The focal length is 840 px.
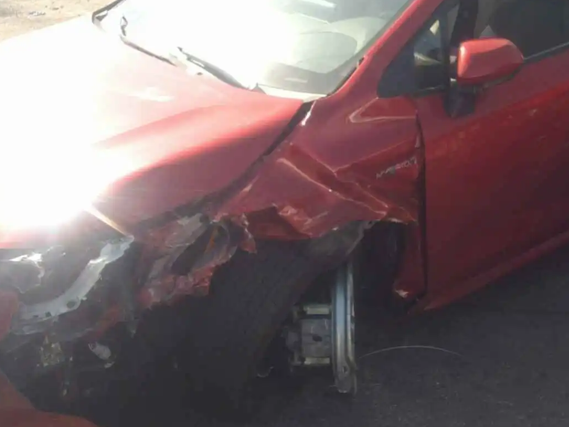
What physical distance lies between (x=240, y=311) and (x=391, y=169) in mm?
667

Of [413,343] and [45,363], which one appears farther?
[413,343]

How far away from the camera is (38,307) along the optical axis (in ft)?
7.50

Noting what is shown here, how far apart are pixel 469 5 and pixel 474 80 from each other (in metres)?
0.42

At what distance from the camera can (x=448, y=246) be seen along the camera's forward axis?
2987 millimetres

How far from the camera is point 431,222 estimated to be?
2.88m

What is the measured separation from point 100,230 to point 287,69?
3.11 ft

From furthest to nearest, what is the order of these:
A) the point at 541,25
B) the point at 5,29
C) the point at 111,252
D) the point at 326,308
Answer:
the point at 5,29 → the point at 541,25 → the point at 326,308 → the point at 111,252

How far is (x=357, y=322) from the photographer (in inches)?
130

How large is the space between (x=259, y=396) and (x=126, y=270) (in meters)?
0.73

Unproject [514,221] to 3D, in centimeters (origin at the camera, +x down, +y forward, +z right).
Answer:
(3, 320, 89)

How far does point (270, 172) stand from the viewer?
249 centimetres

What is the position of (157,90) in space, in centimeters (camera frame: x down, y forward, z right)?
(-42, 283, -43)

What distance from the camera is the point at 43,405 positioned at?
238 centimetres

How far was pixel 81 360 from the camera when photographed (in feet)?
7.98

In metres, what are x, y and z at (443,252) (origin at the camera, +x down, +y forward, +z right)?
(0.14, 2.98, 0.57)

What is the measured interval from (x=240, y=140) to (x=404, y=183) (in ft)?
1.96

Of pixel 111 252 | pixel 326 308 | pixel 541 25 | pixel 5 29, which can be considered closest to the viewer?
pixel 111 252

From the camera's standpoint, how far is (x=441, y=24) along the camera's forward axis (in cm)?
290

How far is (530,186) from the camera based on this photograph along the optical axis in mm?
3196

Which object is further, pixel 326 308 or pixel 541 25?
pixel 541 25

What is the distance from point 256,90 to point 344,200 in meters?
0.50
